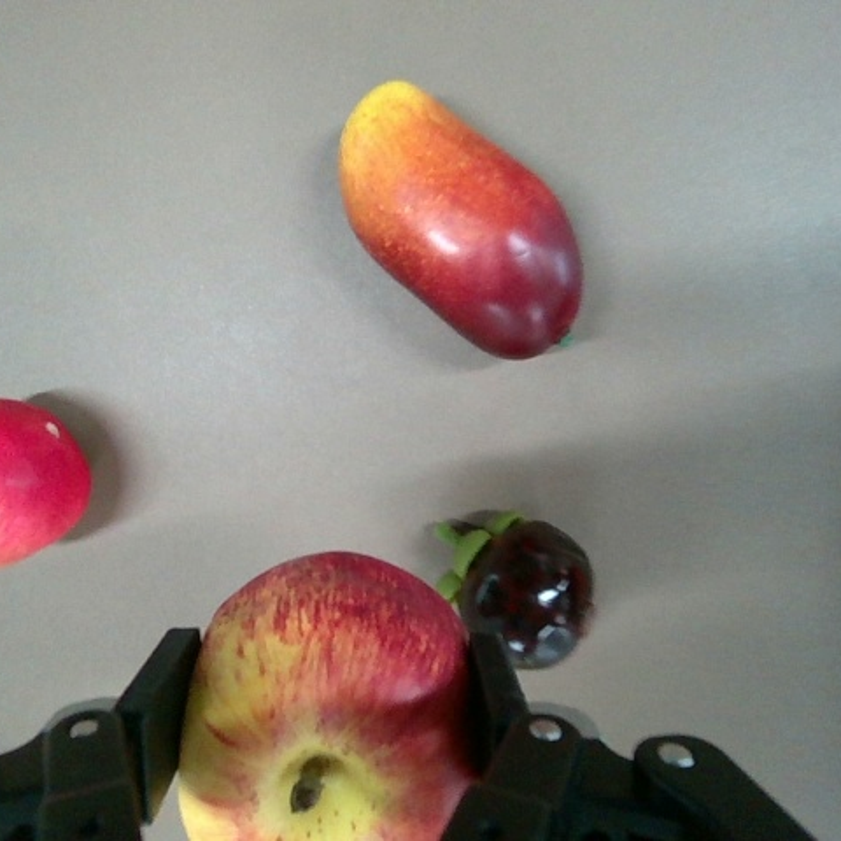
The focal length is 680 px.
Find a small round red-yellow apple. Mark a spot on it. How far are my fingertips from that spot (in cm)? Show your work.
Where the fingertips would meet: pixel (332, 684), depth ≈ 16.4 cm
Small round red-yellow apple: pixel (328, 722), depth ≈ 12.9 cm
Ahead = object depth − fingertip depth = 12.9 − 16.4 = -3.5 cm
Right of the fingertips ≈ 0.1 cm
Down from the fingertips ≈ -0.6 cm
Straight-line distance = √(ahead² + right² + down²) = √((-3.5)² + 0.1² + (-0.6)²) = 3.6 cm
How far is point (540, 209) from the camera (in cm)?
24.7
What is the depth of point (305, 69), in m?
0.30
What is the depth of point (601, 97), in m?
0.28
